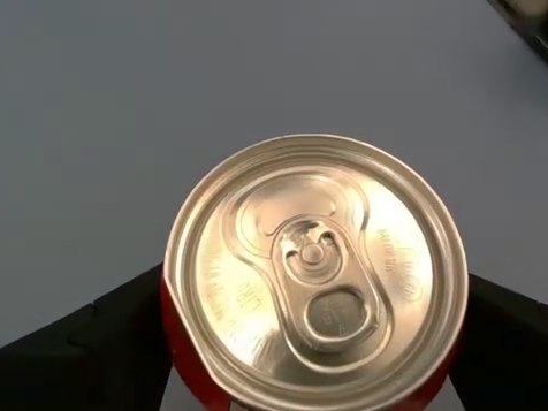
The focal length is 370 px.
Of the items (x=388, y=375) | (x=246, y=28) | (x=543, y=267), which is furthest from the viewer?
(x=246, y=28)

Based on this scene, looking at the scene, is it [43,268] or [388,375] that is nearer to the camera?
[388,375]

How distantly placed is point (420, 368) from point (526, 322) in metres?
0.021

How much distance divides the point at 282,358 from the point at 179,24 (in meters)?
0.240

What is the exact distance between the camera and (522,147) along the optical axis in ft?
0.703

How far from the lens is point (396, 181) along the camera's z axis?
9.3 cm

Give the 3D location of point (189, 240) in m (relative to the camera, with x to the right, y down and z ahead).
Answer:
(-0.020, 0.008, 0.086)

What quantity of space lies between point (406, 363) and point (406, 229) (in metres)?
0.030

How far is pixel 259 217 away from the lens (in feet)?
0.295

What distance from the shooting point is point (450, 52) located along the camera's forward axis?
23.9 centimetres

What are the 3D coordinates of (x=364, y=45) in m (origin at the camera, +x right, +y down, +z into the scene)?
(0.058, -0.103, 0.242)

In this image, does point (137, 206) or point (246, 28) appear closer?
point (137, 206)

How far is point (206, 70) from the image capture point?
0.772ft

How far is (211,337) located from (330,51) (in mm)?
212

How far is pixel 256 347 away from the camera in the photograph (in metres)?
0.077

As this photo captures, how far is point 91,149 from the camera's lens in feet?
0.709

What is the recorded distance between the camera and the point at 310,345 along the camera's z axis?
0.078 metres

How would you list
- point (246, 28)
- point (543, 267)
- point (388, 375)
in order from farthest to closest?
point (246, 28)
point (543, 267)
point (388, 375)

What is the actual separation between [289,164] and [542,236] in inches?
6.78

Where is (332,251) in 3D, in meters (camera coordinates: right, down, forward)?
(0.013, 0.011, 0.087)

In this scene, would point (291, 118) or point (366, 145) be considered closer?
point (366, 145)

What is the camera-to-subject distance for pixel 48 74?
23.6 centimetres

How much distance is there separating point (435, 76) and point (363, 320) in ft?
0.661
